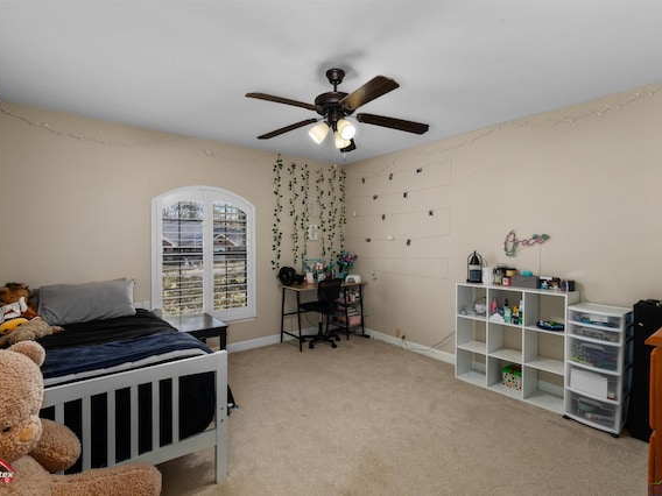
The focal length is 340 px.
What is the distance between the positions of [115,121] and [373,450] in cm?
366

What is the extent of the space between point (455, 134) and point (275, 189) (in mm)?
2248

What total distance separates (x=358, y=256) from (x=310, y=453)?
10.3ft

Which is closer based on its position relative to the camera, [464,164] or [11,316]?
[11,316]

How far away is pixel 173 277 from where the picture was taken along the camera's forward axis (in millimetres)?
3747

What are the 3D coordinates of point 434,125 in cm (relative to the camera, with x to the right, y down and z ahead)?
(103, -123, 344)

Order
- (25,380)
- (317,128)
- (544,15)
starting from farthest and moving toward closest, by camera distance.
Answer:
(317,128), (544,15), (25,380)

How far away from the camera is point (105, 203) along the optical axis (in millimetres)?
3346

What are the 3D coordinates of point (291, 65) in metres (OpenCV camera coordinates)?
(-0.26, -1.19, 2.24)

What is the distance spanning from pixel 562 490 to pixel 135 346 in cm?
257

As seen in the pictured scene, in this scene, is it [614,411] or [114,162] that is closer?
[614,411]

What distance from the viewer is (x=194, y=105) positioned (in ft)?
9.59

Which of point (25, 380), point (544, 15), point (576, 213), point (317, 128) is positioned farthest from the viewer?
point (576, 213)

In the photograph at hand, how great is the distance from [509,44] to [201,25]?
5.77 feet

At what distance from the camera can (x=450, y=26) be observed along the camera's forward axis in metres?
1.85

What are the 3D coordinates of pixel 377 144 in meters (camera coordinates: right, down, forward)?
(0.55, -1.24, 4.12)

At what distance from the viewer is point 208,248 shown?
3969mm

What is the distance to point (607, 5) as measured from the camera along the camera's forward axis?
5.52ft

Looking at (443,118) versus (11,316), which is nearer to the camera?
(11,316)

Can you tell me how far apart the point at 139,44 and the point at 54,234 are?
6.76 feet

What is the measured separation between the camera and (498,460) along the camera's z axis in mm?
2144

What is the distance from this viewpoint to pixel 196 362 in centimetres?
188

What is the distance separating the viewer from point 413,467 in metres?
2.07
